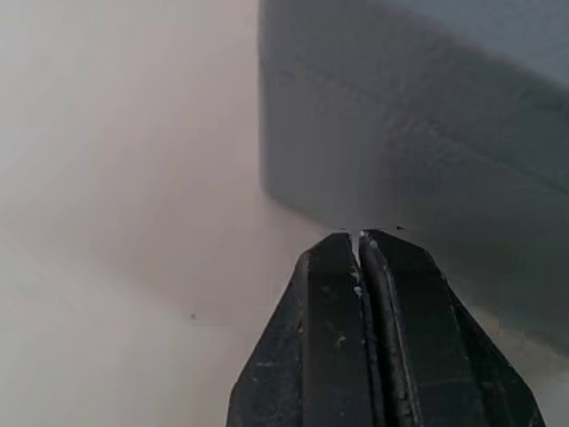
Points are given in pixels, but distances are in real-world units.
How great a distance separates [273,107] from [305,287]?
27 millimetres

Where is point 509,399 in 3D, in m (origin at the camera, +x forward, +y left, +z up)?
(0.066, -0.024, -0.020)

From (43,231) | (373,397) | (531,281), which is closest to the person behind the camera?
(373,397)

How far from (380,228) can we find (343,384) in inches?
1.71

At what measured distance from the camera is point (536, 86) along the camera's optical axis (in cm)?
6.5

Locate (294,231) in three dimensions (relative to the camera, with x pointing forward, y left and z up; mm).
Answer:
(115, -2, -3)

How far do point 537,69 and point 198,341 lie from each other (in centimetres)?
6.9

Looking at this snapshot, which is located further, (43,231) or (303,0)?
(43,231)

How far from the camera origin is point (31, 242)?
0.112 meters

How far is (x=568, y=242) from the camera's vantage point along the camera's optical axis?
81mm

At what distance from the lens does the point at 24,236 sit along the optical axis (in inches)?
4.41

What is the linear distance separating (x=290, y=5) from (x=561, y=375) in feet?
0.263

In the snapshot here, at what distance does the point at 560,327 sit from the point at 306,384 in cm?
5.7

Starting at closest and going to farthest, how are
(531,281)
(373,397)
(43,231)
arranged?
(373,397) → (531,281) → (43,231)

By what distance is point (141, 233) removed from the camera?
11.4cm

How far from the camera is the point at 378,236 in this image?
9.1 centimetres

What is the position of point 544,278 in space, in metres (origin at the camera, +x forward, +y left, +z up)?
(0.090, -0.038, -0.009)

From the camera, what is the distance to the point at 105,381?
0.333ft

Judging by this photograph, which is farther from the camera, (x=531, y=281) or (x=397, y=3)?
(x=531, y=281)

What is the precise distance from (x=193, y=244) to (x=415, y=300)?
0.165 ft

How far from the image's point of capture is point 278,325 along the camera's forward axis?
7.5cm

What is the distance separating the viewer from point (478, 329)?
0.075m

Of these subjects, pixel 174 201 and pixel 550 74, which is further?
pixel 174 201
